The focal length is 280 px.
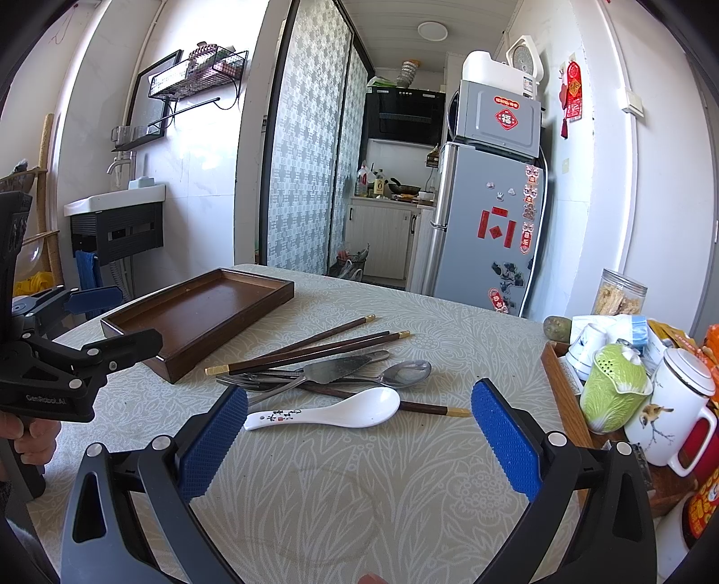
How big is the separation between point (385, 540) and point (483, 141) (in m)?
1.03

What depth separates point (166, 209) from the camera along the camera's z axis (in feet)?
2.82

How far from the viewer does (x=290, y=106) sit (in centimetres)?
100.1

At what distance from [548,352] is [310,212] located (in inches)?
57.74

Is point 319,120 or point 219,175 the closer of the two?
point 219,175

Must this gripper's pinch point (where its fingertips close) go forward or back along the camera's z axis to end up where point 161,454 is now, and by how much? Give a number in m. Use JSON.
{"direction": "back", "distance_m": 0.075}

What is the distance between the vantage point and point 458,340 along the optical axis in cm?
38.3

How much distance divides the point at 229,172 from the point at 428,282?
798mm

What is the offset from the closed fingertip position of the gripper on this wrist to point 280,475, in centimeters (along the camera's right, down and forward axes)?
(-5.7, 8.6, 3.4)

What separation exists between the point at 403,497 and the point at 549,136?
1250 mm

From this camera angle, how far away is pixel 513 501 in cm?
14.3

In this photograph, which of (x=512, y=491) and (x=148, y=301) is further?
(x=148, y=301)

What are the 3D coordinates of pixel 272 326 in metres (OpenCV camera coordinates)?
(-0.120, 0.033, 0.370)

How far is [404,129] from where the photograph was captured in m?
2.24

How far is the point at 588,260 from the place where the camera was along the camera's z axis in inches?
23.96

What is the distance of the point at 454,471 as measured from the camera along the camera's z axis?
0.18 meters

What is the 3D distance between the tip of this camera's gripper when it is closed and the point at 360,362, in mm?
168

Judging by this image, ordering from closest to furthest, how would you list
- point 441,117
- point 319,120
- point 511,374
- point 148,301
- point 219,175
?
point 511,374, point 148,301, point 219,175, point 319,120, point 441,117

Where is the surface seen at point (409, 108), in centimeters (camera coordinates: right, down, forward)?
(46.4, -179.3, 205.2)

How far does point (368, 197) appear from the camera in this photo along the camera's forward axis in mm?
2299

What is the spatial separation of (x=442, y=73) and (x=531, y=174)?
7.057 ft

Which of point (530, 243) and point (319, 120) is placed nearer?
point (530, 243)

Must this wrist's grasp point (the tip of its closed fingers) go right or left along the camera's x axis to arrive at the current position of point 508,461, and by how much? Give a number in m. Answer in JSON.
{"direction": "right", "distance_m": 0.049}

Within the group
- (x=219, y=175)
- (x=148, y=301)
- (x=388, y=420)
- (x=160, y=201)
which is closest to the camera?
(x=388, y=420)

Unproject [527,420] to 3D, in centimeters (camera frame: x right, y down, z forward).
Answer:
(5.6, 3.9, 7.3)

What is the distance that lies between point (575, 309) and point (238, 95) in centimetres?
127.8

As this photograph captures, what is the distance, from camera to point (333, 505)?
5.75 inches
